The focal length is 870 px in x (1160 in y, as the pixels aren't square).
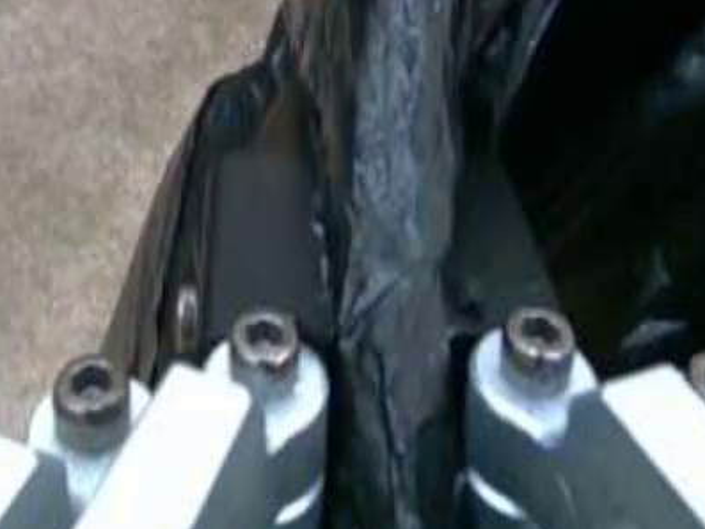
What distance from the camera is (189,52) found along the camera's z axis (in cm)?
59.7

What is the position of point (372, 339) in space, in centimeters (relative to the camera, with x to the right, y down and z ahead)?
(0.2, 0.6, 10.2)

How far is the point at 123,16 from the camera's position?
0.584 meters

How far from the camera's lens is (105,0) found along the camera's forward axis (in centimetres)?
58.3

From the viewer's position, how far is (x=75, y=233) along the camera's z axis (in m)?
0.488

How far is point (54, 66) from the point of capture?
53.6 centimetres

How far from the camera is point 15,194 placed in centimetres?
48.0

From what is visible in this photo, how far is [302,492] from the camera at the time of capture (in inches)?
3.84

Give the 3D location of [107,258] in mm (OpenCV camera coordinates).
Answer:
(-142, -3, 490)

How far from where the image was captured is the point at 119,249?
0.496m

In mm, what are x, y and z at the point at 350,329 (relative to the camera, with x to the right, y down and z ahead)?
(-1, 5, 103)

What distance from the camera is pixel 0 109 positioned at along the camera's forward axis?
0.500 m
